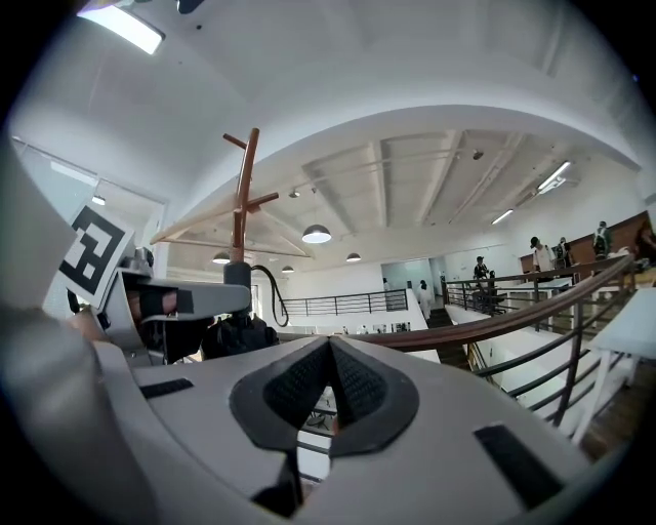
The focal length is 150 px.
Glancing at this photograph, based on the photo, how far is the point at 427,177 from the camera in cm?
315.8

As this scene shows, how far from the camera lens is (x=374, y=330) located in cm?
569.4

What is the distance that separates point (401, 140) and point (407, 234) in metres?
3.679

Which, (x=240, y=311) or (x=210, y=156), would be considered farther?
(x=210, y=156)

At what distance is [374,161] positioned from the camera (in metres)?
2.806

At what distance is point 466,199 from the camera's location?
343.7cm

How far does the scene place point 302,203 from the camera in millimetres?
3925

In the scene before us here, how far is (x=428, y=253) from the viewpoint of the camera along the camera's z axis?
16.240ft

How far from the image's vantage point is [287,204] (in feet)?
12.767

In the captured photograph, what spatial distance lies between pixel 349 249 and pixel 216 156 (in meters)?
5.296

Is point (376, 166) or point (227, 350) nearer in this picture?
point (227, 350)

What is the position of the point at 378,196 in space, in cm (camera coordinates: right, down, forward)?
(136.5, -179.4, 398.3)

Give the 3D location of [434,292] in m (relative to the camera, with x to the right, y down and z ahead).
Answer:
(3.917, 1.176, 5.091)

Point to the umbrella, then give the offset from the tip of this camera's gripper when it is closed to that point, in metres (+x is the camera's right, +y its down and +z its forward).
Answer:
[237,334], offset (-0.098, 0.031, 0.045)

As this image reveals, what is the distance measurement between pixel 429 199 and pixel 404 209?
90.0 centimetres

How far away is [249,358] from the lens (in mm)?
70

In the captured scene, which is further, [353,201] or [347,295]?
[347,295]

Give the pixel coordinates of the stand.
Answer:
(243, 205)

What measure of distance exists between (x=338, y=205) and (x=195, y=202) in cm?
356.9
